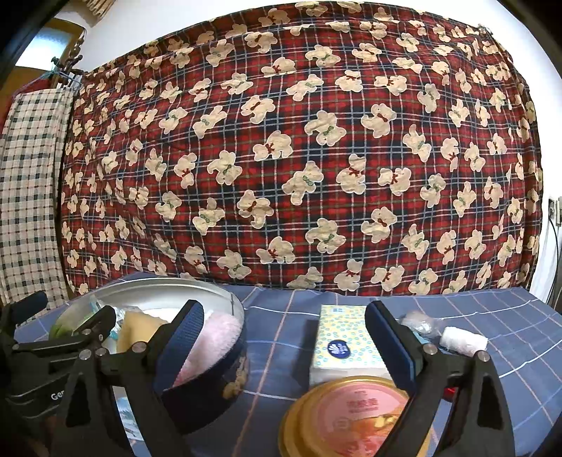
<question>Work out how far the spot at (286, 400) is from the camera's viewpoint. Measure in millimeters. Leave out the unit.</question>
<answer>178</answer>
<question>Work out how far the spot at (319, 275) is from the camera's viewpoint. Measure in millimeters. Leave out the unit.</question>
<answer>440</answer>
<question>Work out how far the spot at (232, 343) is from the camera's viewpoint. Measure in millimeters. Leave out the unit.</question>
<answer>178</answer>
<question>Work out how far the spot at (305, 324) is from the camera's viewpoint. Measure in millimeters. Leave out the unit.</question>
<answer>326</answer>
<question>Work out how far the spot at (157, 364) is from the camera's viewpoint. Measure in millimeters. Leave out the unit.</question>
<answer>61</answer>
